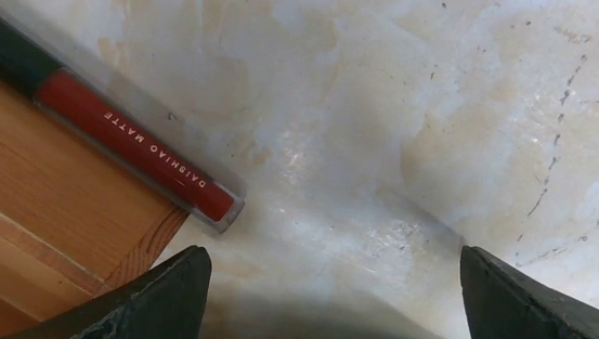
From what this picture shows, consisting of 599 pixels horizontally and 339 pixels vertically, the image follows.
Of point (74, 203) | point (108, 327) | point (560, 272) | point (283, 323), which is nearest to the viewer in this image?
point (108, 327)

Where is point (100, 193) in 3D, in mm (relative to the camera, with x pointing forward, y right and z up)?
(133, -55, -7)

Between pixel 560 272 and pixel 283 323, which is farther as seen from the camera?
pixel 283 323

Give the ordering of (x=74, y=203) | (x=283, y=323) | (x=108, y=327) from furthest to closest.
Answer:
1. (x=283, y=323)
2. (x=74, y=203)
3. (x=108, y=327)

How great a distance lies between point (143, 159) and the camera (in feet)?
0.466

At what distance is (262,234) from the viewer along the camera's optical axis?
0.160 meters

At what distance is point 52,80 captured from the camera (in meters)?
0.137

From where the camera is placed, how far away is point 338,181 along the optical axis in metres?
0.147

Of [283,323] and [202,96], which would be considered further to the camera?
[283,323]

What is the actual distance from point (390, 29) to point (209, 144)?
0.065 metres

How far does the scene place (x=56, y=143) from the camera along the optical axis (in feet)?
0.448

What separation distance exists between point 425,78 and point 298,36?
0.121 ft

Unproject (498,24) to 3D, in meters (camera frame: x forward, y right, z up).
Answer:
(0.120, 0.052, 0.038)

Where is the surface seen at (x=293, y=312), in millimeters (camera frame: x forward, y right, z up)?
(172, -2, -53)

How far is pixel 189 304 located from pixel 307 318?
0.065 metres

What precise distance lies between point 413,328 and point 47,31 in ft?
0.501

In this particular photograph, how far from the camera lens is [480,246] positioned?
0.483ft

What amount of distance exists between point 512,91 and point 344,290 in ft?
0.283

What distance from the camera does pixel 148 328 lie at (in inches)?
3.71

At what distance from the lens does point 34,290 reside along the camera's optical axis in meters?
0.182

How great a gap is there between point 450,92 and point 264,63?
0.173 ft

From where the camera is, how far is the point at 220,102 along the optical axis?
0.142 meters

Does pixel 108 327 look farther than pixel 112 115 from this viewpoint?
No
